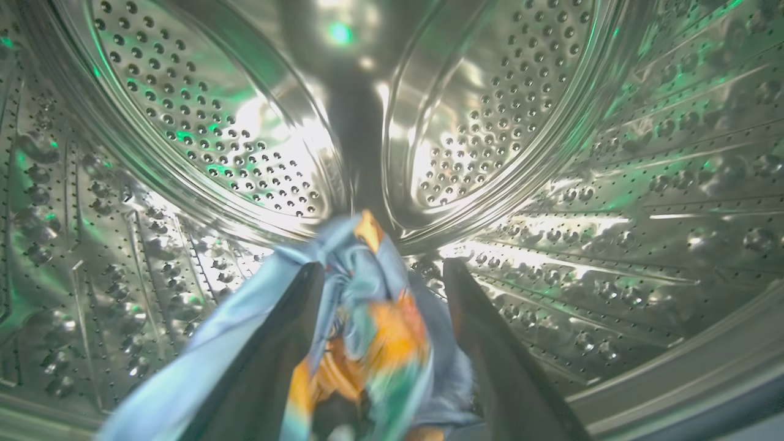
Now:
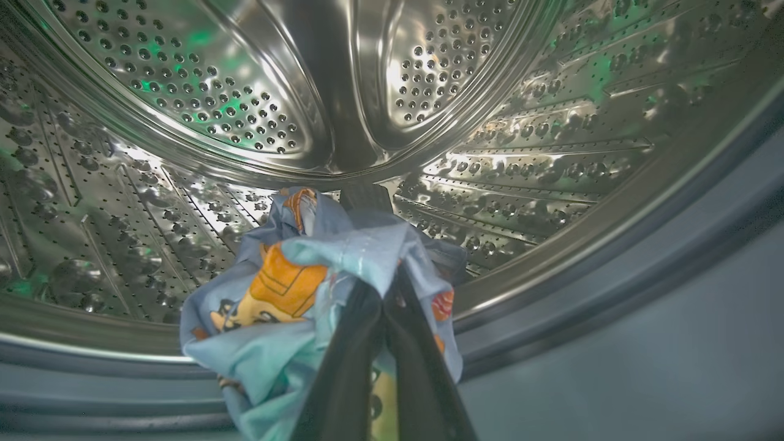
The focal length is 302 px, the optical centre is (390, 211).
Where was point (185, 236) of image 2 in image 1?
[178, 294]
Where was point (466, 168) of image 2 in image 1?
[485, 260]
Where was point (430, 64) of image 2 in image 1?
[459, 153]
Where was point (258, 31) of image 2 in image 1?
[295, 105]
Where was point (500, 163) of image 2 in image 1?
[522, 263]
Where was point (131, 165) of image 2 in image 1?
[145, 212]
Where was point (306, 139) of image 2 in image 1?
[325, 207]
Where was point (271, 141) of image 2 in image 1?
[290, 204]
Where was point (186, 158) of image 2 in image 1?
[204, 209]
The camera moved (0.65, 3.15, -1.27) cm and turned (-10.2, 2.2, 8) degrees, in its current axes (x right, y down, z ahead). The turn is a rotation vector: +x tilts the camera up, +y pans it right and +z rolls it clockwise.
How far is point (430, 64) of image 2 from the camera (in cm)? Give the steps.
Same point in image 1: (459, 153)
Lens distortion: small
Without the rotation = (459, 153) rotated by (10.2, -2.2, -8) degrees = (437, 87)
Parallax in y = 87 − 64 = 23 px
Pixels from centre = 87 − 211 = -124 px
Depth = (focal length × move down − pixels from centre × move ahead) ÷ parallax = (302 × 3.15 − (-124) × (-1.27)) ÷ 23 = (951.3 − 157.48) ÷ 23 = 793.82 ÷ 23 = 34.5 cm
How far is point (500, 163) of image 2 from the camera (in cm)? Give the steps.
Same point in image 1: (522, 263)
Lens distortion: small
Without the rotation = (522, 263) rotated by (10.2, -2.2, -8) degrees = (509, 191)
Parallax in y = 191 − 163 = 28 px
Pixels from centre = 191 − 211 = -20 px
Depth = (focal length × move down − pixels from centre × move ahead) ÷ parallax = (302 × 3.15 − (-20) × (-1.27)) ÷ 28 = (951.3 − 25.4) ÷ 28 = 925.9 ÷ 28 = 33.1 cm
